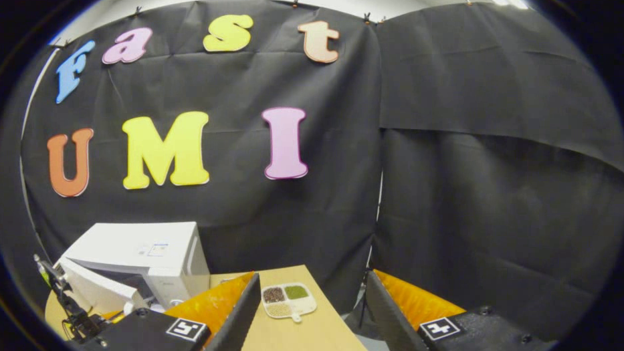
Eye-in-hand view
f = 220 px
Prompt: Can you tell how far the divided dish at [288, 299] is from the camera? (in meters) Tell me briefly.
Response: Its depth is about 0.543 m.

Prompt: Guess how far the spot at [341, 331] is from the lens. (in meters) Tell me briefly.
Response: 0.417 m from the camera.

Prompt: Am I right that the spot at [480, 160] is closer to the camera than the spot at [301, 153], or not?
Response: yes

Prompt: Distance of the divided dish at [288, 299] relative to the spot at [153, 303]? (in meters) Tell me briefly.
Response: Roughly 0.417 m in a straight line.

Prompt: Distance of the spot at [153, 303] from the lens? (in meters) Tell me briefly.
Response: I'd estimate 0.367 m.

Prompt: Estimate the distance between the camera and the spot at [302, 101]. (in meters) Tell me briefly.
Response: Approximately 0.807 m.

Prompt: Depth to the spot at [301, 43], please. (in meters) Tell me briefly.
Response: The camera is 0.775 m from the spot at [301, 43].

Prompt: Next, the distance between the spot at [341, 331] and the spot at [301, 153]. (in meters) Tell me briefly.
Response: I get 0.711 m.

